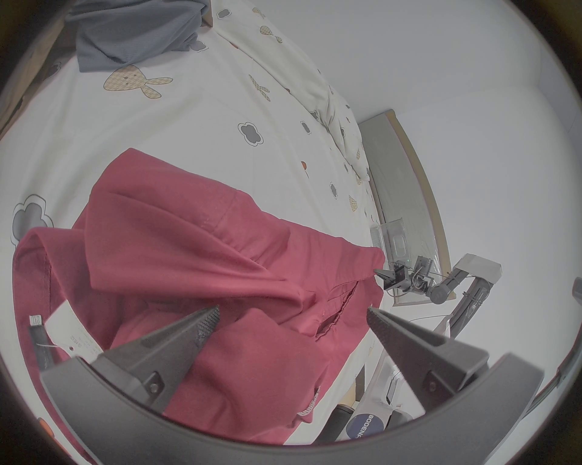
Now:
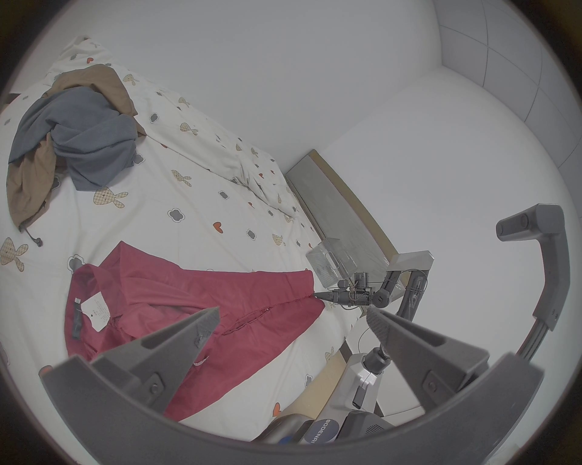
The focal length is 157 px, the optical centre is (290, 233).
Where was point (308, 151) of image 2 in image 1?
[385, 110]
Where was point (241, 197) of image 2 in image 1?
[323, 139]
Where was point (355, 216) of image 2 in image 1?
[422, 201]
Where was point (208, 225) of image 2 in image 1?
[294, 162]
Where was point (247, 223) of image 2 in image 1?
[329, 173]
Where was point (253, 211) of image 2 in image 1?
[333, 160]
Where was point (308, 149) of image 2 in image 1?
[385, 107]
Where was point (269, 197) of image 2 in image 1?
[348, 149]
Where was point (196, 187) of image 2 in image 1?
[276, 105]
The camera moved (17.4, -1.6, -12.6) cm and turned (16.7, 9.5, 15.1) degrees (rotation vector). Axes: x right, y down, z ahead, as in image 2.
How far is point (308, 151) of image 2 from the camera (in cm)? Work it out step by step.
In image 1: (385, 110)
Lens distortion: too large to triangulate
Depth ≈ 147.5 cm
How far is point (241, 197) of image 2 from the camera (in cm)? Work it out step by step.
In image 1: (323, 139)
Lens distortion: too large to triangulate
Depth ≈ 67.6 cm
